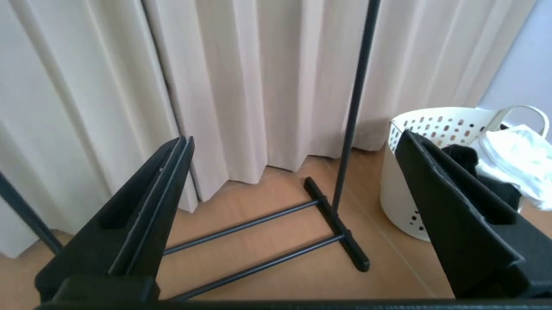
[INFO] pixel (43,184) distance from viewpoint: 30.5 in.
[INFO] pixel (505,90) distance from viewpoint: 50.0 in.
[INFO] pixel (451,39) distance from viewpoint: 41.4 in.
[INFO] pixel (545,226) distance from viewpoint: 38.8 in.
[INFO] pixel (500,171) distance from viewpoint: 28.2 in.
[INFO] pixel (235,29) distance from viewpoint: 28.2 in.
